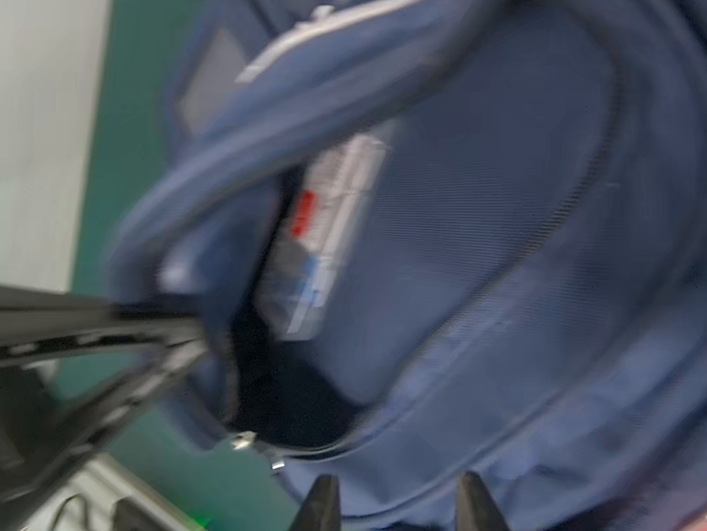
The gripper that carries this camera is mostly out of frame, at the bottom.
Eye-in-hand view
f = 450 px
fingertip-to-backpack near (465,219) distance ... 126 mm.
